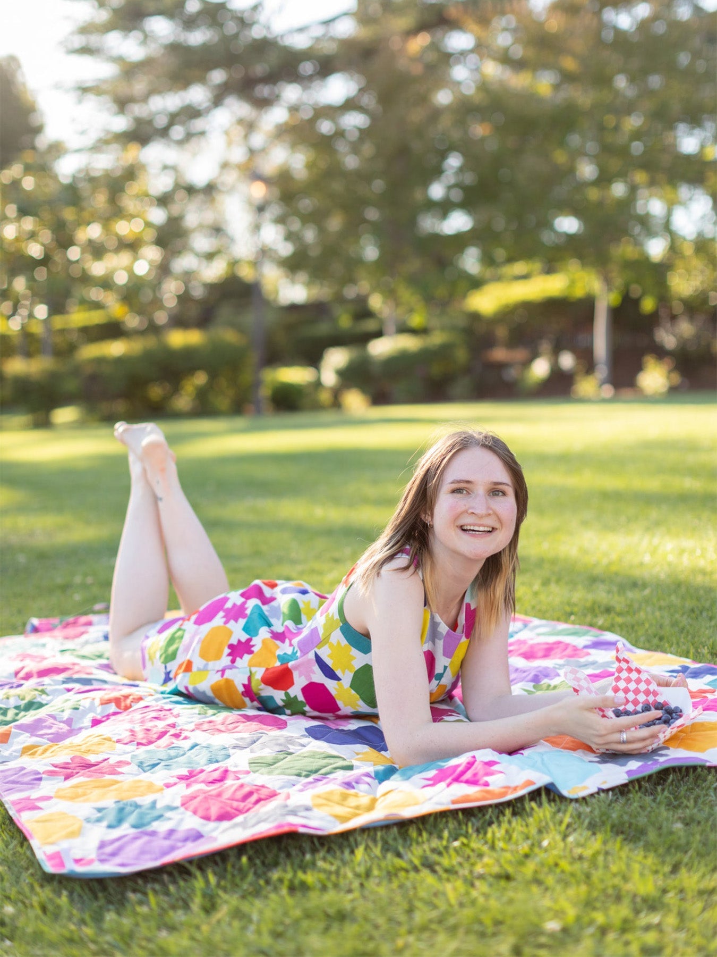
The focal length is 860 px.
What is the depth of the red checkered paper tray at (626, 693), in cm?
228.9
